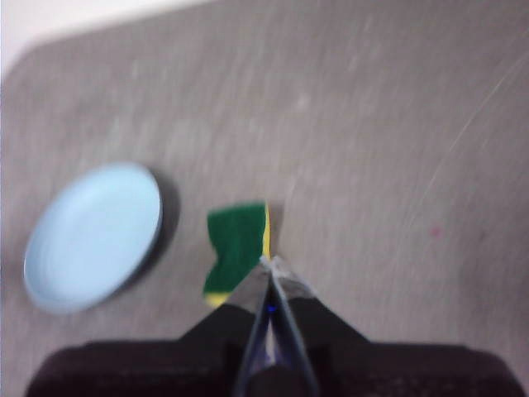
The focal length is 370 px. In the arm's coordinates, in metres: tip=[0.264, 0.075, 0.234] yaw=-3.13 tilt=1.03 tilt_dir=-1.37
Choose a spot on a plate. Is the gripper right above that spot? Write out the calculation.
Plate: at (93, 236)
Going straight down, the gripper lands at: (352, 383)
Gap right in the picture ~ -0.309 m
Gap up in the picture ~ 0.188 m
Picture right, in the arm's axes = (cos(yaw), sin(yaw)) = (cos(-3.13), sin(-3.13)) = (-1.000, -0.012)
Picture up, in the arm's axes = (-sin(yaw), cos(yaw)) = (0.012, -1.000)
Move = gap right * picture right + gap up * picture up = -0.309 * (-1.000, -0.012) + 0.188 * (0.012, -1.000) = (0.311, -0.184) m
New position = tip + move = (0.264, 0.075) + (0.311, -0.184) = (0.575, -0.109) m
Length of the move = sqrt(0.311**2 + (-0.184)**2) = 0.361 m
Lined up (within 0.02 m)? 0.361 >= 0.02, so no
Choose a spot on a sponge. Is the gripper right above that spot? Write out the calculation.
Sponge: at (238, 249)
Going straight down, the gripper lands at: (352, 383)
Gap right in the picture ~ -0.092 m
Gap up in the picture ~ 0.118 m
Picture right, in the arm's axes = (cos(yaw), sin(yaw)) = (cos(-3.13), sin(-3.13)) = (-1.000, -0.012)
Picture up, in the arm's axes = (-sin(yaw), cos(yaw)) = (0.012, -1.000)
Move = gap right * picture right + gap up * picture up = -0.092 * (-1.000, -0.012) + 0.118 * (0.012, -1.000) = (0.093, -0.117) m
New position = tip + move = (0.264, 0.075) + (0.093, -0.117) = (0.357, -0.042) m
Length of the move = sqrt(0.093**2 + (-0.117)**2) = 0.149 m
Lined up (within 0.02 m)? 0.149 >= 0.02, so no
